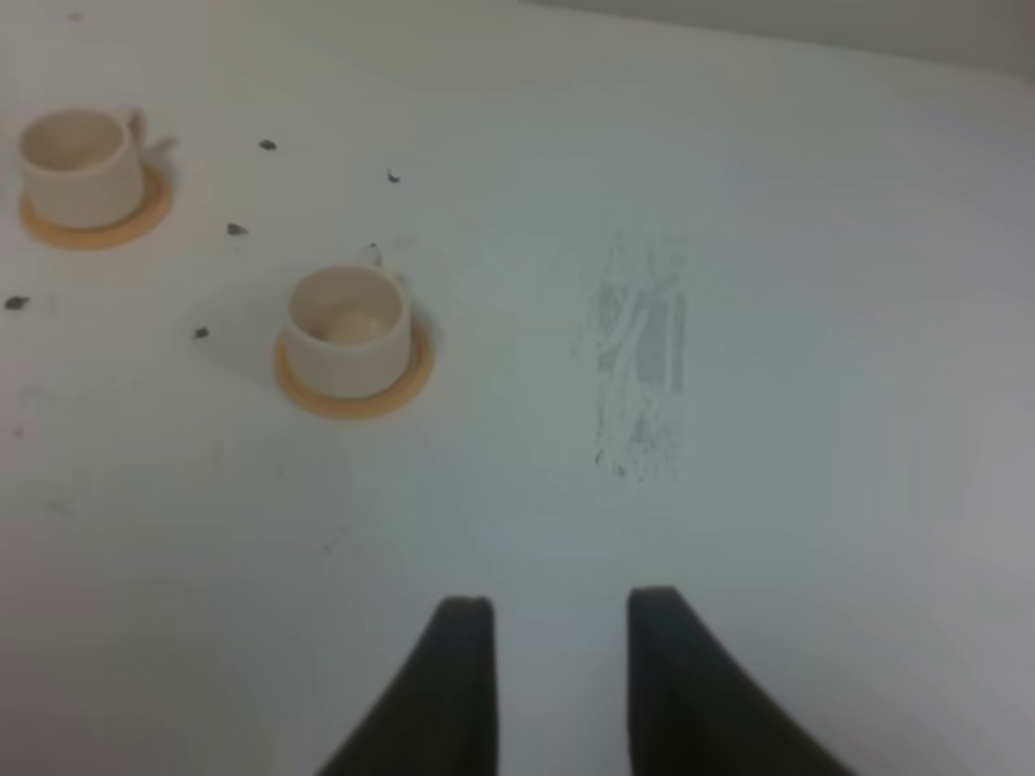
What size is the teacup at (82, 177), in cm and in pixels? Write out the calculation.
Physical size: about 6.3 cm
Endpoints: (80, 108), (84, 228)
Size in pixels = sqrt((84 - 80)^2 + (228 - 108)^2) = 120 px
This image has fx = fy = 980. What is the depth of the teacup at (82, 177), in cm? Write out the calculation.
Depth = focal length * physical size / size in pixels = 980 * 6.3 / 120 = 51.5 cm
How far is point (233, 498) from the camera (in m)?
0.418
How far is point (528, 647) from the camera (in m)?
0.385
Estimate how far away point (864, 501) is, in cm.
44.5
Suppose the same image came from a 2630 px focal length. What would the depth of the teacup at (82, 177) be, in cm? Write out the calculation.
Depth = focal length * physical size / size in pixels = 2630 * 6.3 / 120 = 138.1 cm
